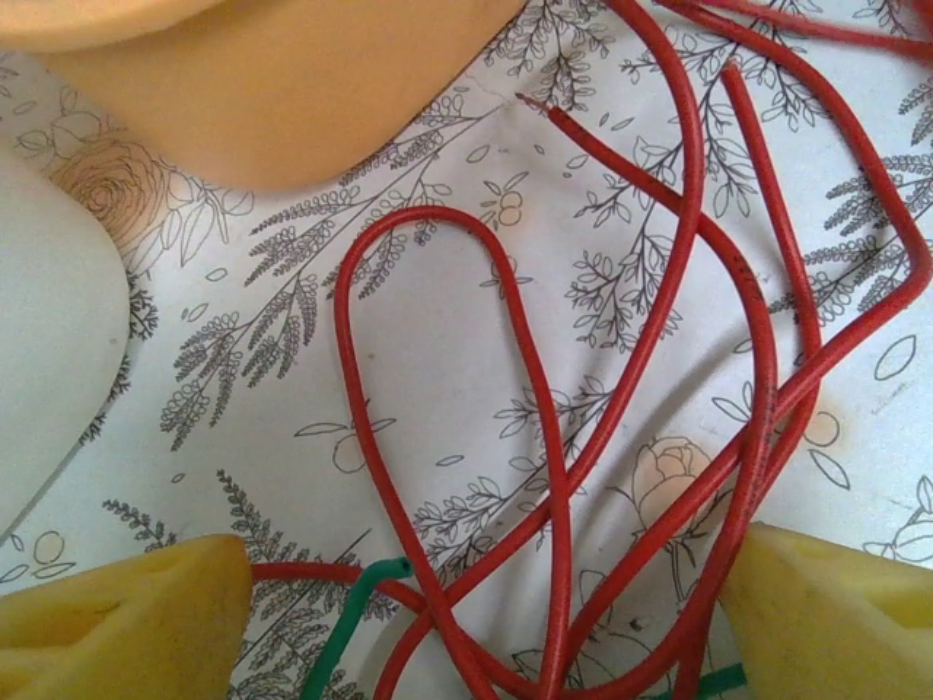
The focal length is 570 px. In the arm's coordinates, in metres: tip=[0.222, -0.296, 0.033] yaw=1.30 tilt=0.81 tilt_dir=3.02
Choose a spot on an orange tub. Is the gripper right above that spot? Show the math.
Orange tub: pixel (257, 94)
Where the gripper would land: (494, 557)
Offset right in the picture ≈ -0.035 m
Offset up in the picture ≈ 0.078 m
Picture right, in the arm's axes = (cos(yaw), sin(yaw)) = (cos(1.30), sin(1.30)) = (0.267, 0.964)
Picture up, in the arm's axes = (-sin(yaw), cos(yaw)) = (-0.964, 0.267)
Move = offset right × picture right + offset up × picture up = -0.035 × (0.267, 0.964) + 0.078 × (-0.964, 0.267) = (-0.085, -0.013) m
New position = tip + move = (0.222, -0.296) + (-0.085, -0.013) = (0.137, -0.309) m
Distance to move = √((-0.085)² + (-0.013)²) = 0.086 m
Lined up (within 0.02 m)? 0.086 ≥ 0.02, so no
